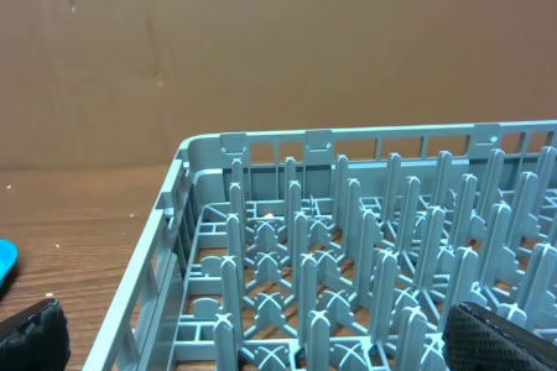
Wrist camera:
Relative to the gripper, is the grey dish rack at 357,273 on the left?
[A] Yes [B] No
[B]

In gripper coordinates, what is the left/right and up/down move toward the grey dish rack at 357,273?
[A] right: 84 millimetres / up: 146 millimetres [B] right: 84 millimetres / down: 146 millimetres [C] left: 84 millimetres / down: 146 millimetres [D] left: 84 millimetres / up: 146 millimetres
[B]

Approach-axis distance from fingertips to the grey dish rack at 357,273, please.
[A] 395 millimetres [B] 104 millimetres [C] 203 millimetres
[C]

